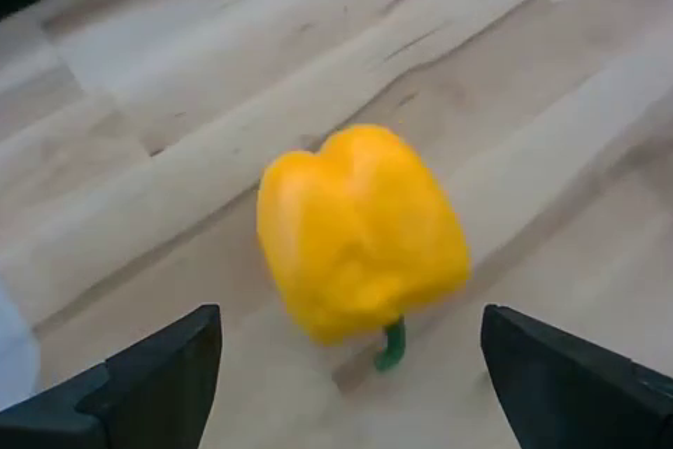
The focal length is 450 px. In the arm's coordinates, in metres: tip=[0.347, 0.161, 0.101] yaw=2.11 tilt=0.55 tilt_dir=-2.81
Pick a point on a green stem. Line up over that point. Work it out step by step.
Green stem: pixel (388, 358)
Spot straight below the gripper: (323, 327)
Gap right in the picture ~ 0.039 m
Gap up in the picture ~ -0.014 m
Picture right, in the arm's axes = (cos(yaw), sin(yaw)) = (cos(2.11), sin(2.11)) = (-0.513, 0.858)
Picture up, in the arm's axes = (-sin(yaw), cos(yaw)) = (-0.858, -0.513)
Move = gap right * picture right + gap up * picture up = 0.039 * (-0.513, 0.858) + (-0.014) * (-0.858, -0.513) = (-0.008, 0.041) m
Goal = tip + move = (0.347, 0.161) + (-0.008, 0.041) = (0.339, 0.202) m
Length of the move = sqrt((-0.008)**2 + 0.041**2) = 0.042 m
Lined up to begin with (within 0.02 m)? 0.042 >= 0.02, so no
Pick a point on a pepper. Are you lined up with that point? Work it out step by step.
Pepper: pixel (363, 245)
Spot straight below the gripper: (323, 327)
Gap right in the picture ~ 0.011 m
Gap up in the picture ~ 0.026 m
Picture right, in the arm's axes = (cos(yaw), sin(yaw)) = (cos(2.11), sin(2.11)) = (-0.513, 0.858)
Picture up, in the arm's axes = (-sin(yaw), cos(yaw)) = (-0.858, -0.513)
Move = gap right * picture right + gap up * picture up = 0.011 * (-0.513, 0.858) + 0.026 * (-0.858, -0.513) = (-0.028, -0.004) m
Goal = tip + move = (0.347, 0.161) + (-0.028, -0.004) = (0.319, 0.157) m
Length of the move = sqrt((-0.028)**2 + (-0.004)**2) = 0.028 m
Lined up (within 0.02 m)? 0.028 >= 0.02, so no
